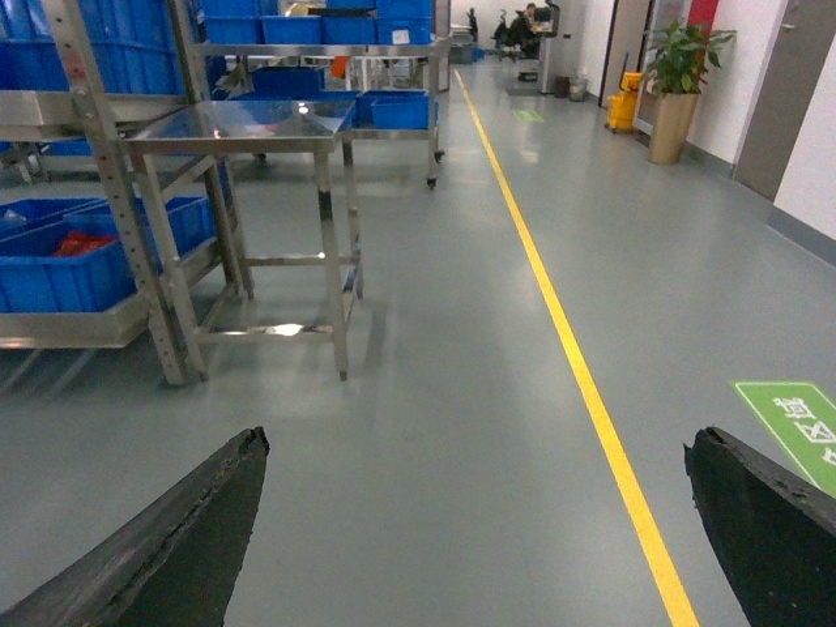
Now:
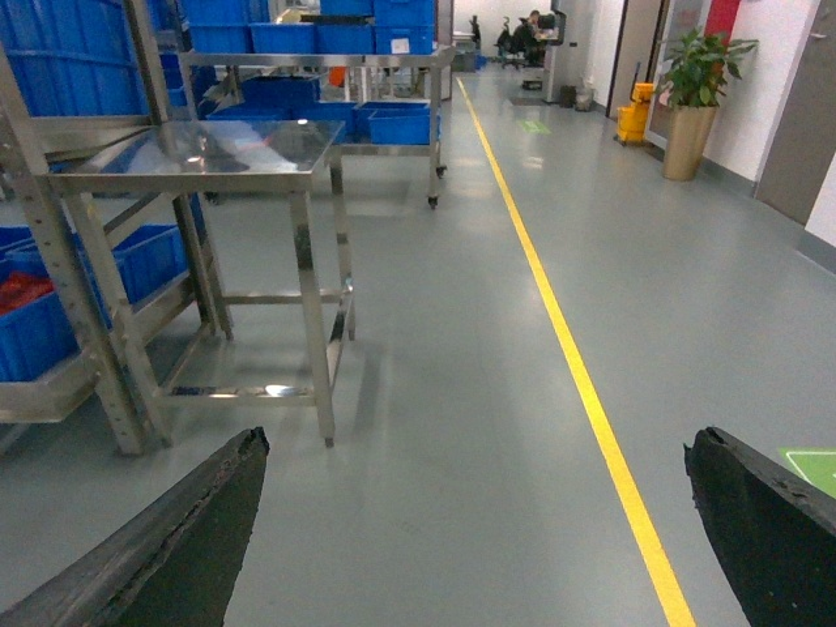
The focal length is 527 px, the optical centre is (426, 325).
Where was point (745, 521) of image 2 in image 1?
on the gripper
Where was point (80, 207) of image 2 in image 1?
[142, 166]
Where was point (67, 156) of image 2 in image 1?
[125, 127]
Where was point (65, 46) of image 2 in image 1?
[122, 35]
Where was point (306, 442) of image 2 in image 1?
[323, 376]
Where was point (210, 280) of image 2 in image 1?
[235, 244]
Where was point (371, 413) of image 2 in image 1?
[379, 355]
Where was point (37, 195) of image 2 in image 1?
[110, 155]
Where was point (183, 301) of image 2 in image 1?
[210, 263]
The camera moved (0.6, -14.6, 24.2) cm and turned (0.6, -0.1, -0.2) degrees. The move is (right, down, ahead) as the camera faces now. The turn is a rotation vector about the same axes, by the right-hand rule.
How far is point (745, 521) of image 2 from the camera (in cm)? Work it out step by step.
Match in image 1: it moves with the camera, so can't triangulate
Depth by eye ≈ 8.5 cm
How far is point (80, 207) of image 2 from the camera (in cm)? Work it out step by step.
Match in image 1: (142, 166)
Lens distortion: small
Without the rotation = (142, 166) rotated by (-0.6, 0.1, 0.2) degrees = (145, 171)
Disparity in x = 145 - 80 = 65 px
Pixels from centre = 145 - 426 = -281 px
Depth = (focal length × move right - pixels from centre × move ahead) / disparity = (527 × 0.6 - (-281) × 24.2) / 65 = (316.2 - (-6800.2)) / 65 = 7116.4 / 65 = 109.5 cm
